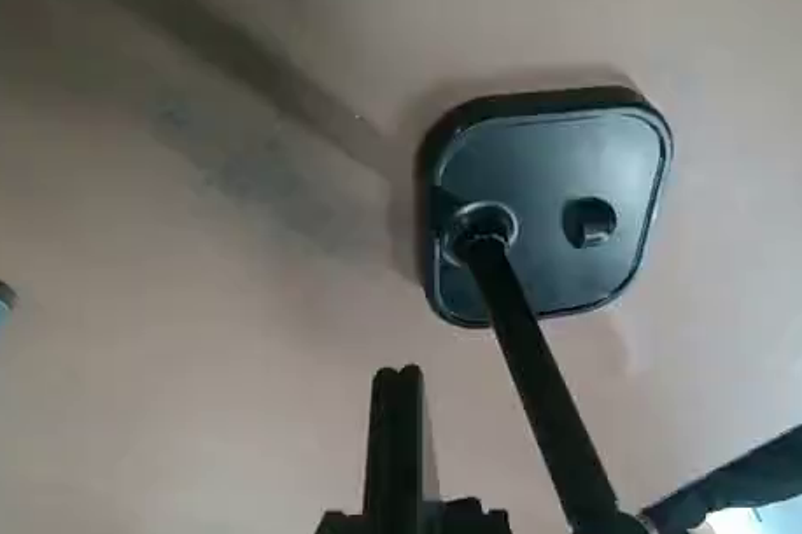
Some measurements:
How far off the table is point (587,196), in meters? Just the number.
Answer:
0.018
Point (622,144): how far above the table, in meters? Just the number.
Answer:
0.017
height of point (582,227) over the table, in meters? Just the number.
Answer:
0.023
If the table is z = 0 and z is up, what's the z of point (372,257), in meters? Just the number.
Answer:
0.000
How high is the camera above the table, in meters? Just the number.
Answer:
0.261
